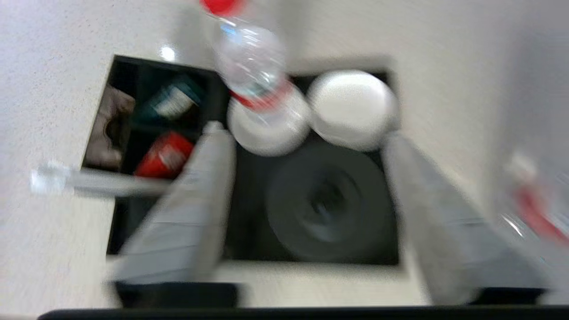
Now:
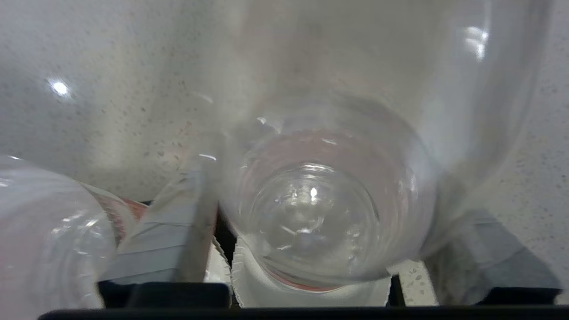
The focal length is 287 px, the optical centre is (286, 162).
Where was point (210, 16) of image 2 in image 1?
out of view
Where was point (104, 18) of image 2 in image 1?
out of view
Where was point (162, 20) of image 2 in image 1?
out of view
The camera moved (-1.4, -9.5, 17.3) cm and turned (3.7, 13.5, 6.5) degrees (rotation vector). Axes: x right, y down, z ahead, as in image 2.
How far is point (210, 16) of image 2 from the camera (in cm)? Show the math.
In image 1: out of view, so can't triangulate
Depth: about 22.6 cm
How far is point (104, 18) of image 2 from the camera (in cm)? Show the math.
In image 1: out of view, so can't triangulate
Depth: about 21.8 cm
